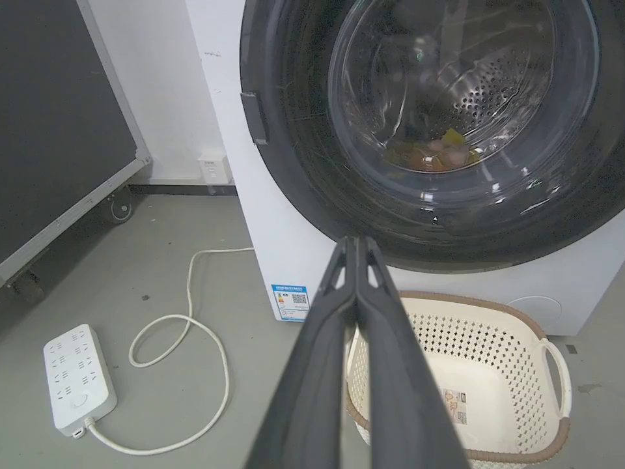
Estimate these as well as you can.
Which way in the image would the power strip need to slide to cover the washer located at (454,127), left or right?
Right.
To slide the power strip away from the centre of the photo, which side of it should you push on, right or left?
Right.
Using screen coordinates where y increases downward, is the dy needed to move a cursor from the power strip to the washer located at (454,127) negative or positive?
Negative.
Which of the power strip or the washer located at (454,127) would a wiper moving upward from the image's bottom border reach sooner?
The power strip.
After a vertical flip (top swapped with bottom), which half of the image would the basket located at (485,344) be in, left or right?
Right.
